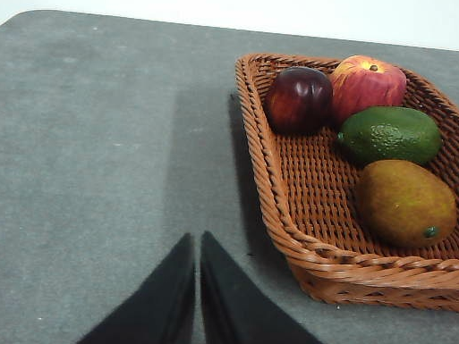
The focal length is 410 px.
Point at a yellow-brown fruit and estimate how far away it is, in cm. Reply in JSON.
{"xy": [404, 201], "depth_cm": 25.5}
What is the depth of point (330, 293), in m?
0.235
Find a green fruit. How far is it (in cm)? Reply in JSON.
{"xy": [389, 136], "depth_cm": 32.7}
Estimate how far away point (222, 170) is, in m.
0.351
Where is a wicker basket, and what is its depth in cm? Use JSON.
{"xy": [263, 163], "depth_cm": 26.4}
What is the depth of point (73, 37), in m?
0.593
